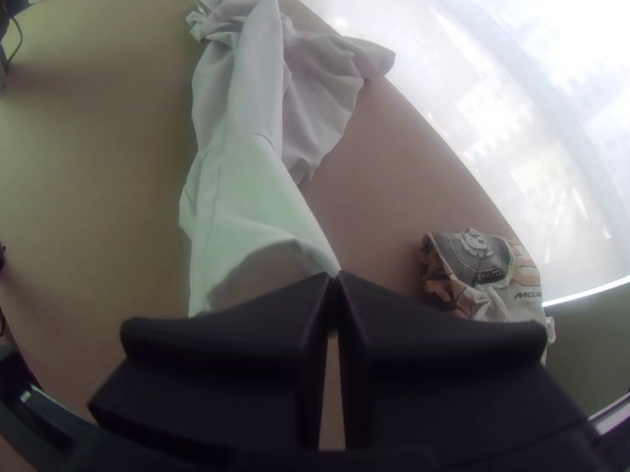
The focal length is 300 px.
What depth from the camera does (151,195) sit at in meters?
0.323

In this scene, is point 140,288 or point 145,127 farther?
point 145,127

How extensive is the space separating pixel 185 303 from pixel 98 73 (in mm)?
381

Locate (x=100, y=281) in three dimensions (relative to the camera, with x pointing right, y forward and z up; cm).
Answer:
(-24.2, 27.4, -5.8)

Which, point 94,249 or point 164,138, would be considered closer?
point 94,249

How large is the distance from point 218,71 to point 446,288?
41.4 centimetres

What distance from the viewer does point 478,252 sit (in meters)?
0.379

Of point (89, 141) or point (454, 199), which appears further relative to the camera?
point (454, 199)

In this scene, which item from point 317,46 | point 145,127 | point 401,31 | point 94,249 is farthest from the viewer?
point 401,31

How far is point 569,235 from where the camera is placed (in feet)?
1.951

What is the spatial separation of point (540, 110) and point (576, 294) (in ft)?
1.892

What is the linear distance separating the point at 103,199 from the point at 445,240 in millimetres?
453

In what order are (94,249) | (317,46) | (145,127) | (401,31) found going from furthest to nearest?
1. (401,31)
2. (317,46)
3. (145,127)
4. (94,249)

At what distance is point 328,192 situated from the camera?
40.7 cm

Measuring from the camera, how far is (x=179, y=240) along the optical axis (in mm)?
321

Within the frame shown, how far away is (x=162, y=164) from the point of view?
338 millimetres

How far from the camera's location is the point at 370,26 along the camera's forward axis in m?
0.679

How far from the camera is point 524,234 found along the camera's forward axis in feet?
2.334

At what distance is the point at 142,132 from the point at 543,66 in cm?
76.2

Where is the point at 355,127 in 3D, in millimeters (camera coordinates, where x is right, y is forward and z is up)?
(65, 462, 176)

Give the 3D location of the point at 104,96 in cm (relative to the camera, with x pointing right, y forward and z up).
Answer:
(-31.8, 32.8, 19.2)

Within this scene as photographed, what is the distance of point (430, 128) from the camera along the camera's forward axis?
530 mm

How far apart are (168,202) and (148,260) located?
74 millimetres
